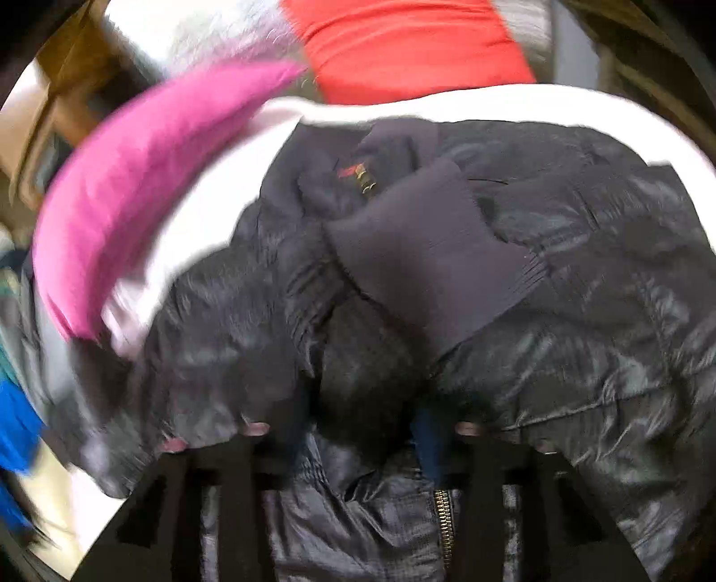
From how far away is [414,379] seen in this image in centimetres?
10.5

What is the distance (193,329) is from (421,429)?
17.4 centimetres

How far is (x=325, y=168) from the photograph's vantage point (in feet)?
0.65

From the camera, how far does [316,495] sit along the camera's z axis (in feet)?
0.35

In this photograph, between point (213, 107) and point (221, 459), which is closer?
point (221, 459)

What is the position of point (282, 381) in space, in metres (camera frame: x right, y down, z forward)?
(-0.040, 0.039, 0.138)

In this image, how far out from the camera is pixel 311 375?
0.12m

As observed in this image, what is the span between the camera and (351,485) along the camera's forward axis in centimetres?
10.1

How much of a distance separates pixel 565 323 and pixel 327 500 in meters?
0.14

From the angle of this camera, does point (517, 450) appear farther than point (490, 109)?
No

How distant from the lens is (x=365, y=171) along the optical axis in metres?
0.18

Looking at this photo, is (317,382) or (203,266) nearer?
(317,382)

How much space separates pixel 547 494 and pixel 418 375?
69 millimetres

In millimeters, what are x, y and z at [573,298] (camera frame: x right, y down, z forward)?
(104, -4, 103)

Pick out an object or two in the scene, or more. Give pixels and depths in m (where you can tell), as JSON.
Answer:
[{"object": "pink pillow", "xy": [148, 179], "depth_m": 0.200}, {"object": "dark ribbed cuff", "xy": [430, 264]}, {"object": "white fluffy blanket", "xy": [215, 211], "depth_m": 0.274}, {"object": "shiny black quilted jacket", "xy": [582, 287], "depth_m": 0.103}, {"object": "brass zipper", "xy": [443, 519], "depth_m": 0.085}]

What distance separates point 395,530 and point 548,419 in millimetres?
79

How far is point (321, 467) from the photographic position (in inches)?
4.35

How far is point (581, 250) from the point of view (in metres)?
0.11
